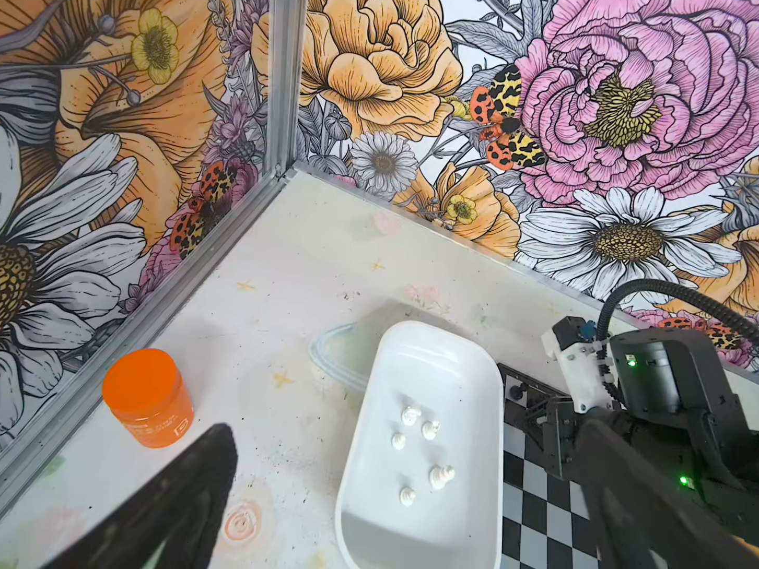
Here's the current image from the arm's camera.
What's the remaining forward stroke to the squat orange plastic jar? approx. 14.7 cm
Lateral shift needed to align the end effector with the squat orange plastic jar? left: 21.1 cm
